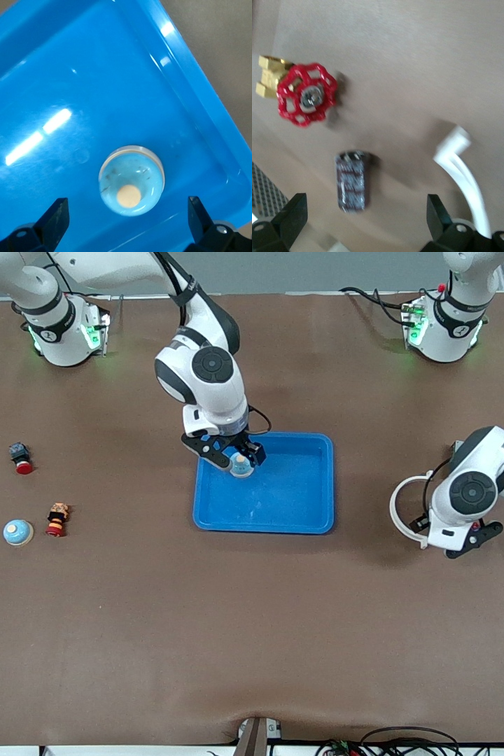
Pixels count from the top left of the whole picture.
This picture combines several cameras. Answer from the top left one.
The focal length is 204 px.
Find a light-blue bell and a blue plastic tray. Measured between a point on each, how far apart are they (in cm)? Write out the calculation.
Light-blue bell: at (130, 181), depth: about 17.4 cm
Blue plastic tray: at (203, 109), depth: about 17.0 cm
Gap in the image plane: about 8.6 cm
Depth gap = 17.4 - 17.0 = 0.4 cm
Distance = sqrt(gap in the image plane^2 + depth gap^2) = sqrt(8.6^2 + 0.4^2) = 8.6 cm
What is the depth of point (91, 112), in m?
0.200
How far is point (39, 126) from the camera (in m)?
0.204
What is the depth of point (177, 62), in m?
0.161
